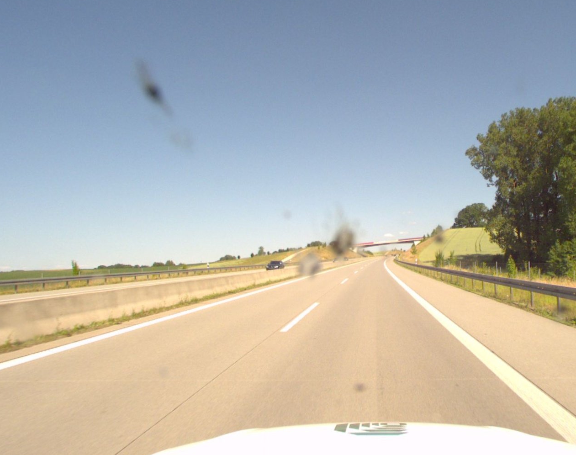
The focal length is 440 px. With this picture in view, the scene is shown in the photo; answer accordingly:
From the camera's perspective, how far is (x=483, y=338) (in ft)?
24.8

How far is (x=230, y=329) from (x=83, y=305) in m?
3.62

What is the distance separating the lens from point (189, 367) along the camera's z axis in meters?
6.45

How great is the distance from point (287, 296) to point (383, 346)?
11.0m

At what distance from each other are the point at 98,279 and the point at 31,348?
2646 cm

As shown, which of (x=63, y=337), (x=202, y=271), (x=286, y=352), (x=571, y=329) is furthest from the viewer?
(x=202, y=271)

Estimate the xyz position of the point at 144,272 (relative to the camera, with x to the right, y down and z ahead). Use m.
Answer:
(-11.66, 3.91, 39.80)

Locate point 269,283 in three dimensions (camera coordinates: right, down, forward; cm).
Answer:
(-90, 345, 2764)

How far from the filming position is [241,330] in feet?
32.0

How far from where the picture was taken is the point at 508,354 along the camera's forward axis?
6.24m

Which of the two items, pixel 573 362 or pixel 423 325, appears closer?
pixel 573 362

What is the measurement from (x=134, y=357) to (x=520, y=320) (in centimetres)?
809

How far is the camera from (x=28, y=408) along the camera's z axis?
5.07m

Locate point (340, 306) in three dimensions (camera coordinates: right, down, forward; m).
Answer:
(1.73, 2.49, 13.79)

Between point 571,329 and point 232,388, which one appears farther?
point 571,329

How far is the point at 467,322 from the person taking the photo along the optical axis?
375 inches

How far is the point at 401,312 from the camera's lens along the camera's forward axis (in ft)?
39.1

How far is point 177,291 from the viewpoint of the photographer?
52.8ft

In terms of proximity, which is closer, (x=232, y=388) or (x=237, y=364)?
(x=232, y=388)

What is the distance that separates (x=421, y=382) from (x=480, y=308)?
8.21 meters

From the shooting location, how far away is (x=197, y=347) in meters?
8.00

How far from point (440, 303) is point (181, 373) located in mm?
10185

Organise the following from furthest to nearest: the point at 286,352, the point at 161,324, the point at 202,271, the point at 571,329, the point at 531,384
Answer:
the point at 202,271 > the point at 161,324 > the point at 571,329 > the point at 286,352 > the point at 531,384
